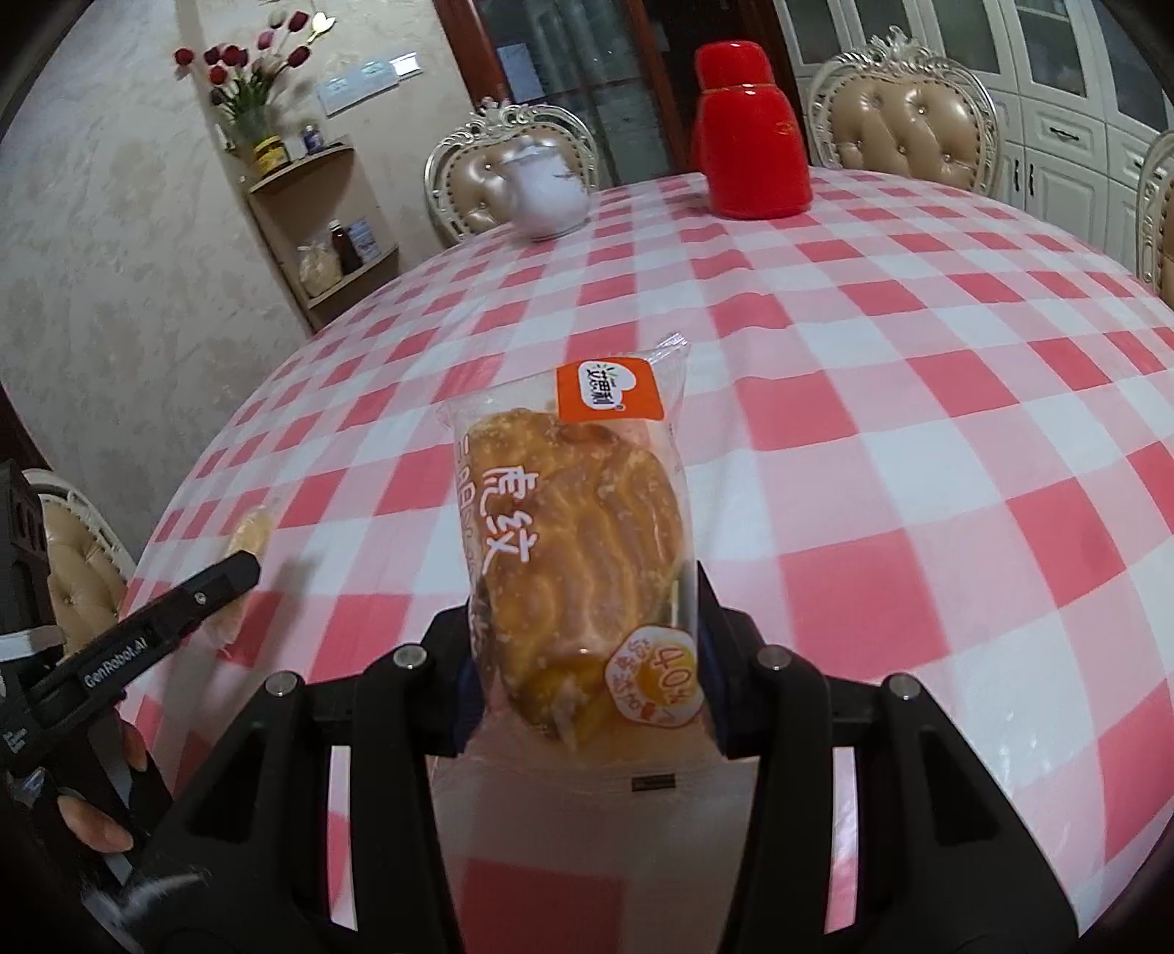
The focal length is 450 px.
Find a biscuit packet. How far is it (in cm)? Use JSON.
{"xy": [572, 494], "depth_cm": 9.4}
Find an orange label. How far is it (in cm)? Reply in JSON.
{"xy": [601, 389], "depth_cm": 10.9}
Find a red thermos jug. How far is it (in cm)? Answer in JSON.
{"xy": [748, 137], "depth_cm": 39.4}
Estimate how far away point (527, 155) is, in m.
0.524
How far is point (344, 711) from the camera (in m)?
0.064
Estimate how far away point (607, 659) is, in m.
0.078
